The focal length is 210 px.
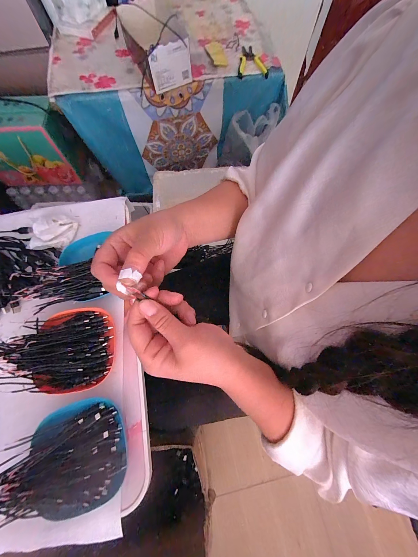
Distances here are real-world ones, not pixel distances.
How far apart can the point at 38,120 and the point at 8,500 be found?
3.141ft

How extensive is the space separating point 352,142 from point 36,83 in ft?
3.812

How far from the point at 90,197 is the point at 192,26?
74.8 centimetres

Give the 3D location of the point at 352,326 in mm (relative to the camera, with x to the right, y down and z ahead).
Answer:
(126, 42, 183)

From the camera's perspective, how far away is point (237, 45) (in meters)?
0.695

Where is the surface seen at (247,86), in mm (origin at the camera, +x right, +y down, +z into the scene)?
(123, -621, 672)

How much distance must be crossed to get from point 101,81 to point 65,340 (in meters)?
0.758

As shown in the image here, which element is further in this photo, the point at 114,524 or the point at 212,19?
the point at 212,19

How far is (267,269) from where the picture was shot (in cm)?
27.6

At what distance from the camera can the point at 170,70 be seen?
0.589 meters

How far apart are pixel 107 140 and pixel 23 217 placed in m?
0.446

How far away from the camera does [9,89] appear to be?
79.0 centimetres

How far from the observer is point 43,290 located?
1.253ft

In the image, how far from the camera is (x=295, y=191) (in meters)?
0.231

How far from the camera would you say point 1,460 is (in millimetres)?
301

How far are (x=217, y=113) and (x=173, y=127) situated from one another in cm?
16.4

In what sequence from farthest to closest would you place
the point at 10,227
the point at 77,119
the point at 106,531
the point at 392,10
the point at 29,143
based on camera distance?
the point at 29,143 > the point at 77,119 > the point at 10,227 > the point at 106,531 > the point at 392,10

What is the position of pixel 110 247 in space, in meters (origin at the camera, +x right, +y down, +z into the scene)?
(-0.105, -0.033, 0.221)

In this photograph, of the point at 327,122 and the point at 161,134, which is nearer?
the point at 327,122

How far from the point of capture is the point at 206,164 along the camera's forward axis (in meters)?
0.930

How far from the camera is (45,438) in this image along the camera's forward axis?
0.318 meters

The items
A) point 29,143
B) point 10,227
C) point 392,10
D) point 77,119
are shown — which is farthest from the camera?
point 29,143

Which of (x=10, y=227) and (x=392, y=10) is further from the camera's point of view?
(x=10, y=227)
